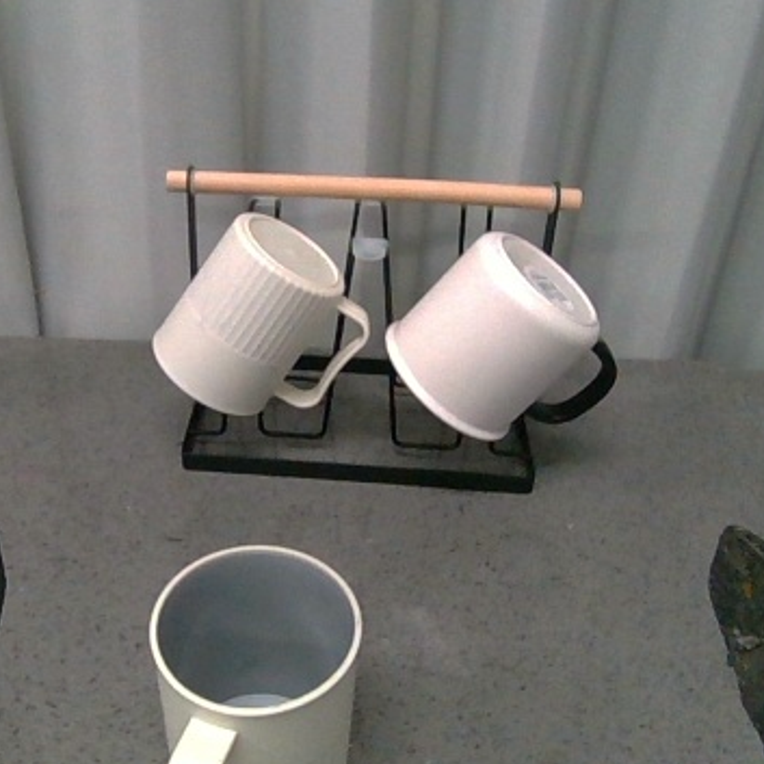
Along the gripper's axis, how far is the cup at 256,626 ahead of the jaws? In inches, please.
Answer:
About 7.8 in along the axis.
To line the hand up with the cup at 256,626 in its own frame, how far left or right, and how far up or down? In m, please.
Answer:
It's 0.015 m to the left and 0.229 m down.
